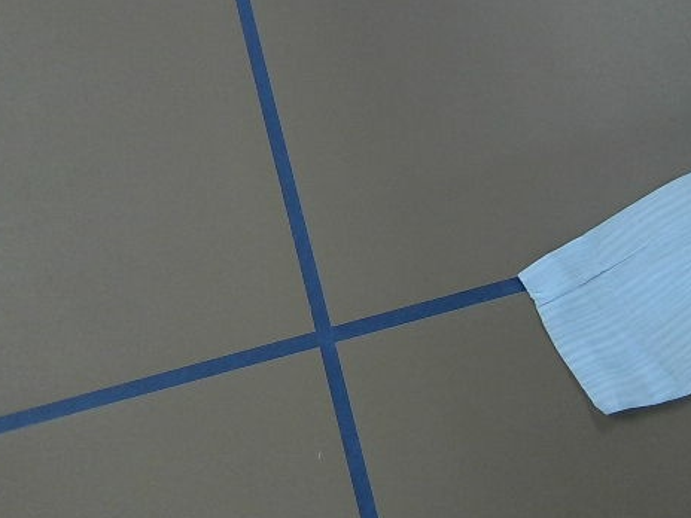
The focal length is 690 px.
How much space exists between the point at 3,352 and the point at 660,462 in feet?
1.34

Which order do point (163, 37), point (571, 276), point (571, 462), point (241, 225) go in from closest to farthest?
point (571, 462), point (571, 276), point (241, 225), point (163, 37)

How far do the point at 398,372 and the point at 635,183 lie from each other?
7.74 inches

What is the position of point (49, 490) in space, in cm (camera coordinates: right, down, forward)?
(-17.7, 13.9, 42.7)

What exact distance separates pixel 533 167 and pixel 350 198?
0.401ft

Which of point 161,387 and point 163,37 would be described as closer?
point 161,387

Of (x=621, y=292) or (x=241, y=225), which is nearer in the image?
(x=621, y=292)

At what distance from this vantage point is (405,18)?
1.592 feet

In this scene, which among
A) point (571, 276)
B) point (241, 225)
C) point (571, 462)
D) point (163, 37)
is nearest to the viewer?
point (571, 462)

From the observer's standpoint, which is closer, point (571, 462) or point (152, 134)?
point (571, 462)

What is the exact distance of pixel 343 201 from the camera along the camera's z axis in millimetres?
456

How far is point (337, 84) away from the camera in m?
0.48

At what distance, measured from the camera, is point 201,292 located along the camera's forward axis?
1.473 feet

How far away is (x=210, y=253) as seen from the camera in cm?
45.5

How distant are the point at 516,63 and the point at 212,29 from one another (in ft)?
0.71

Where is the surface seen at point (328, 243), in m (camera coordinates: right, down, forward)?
(-0.011, -0.010, 0.450)

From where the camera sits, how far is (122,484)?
1.390 ft

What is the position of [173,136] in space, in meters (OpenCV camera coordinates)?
(-0.117, -0.084, 0.478)

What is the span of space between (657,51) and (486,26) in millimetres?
118

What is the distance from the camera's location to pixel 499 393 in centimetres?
41.6

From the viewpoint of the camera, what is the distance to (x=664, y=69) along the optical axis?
45.8 cm

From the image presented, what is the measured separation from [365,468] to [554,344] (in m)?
0.14

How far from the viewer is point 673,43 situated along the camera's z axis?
46.2 cm
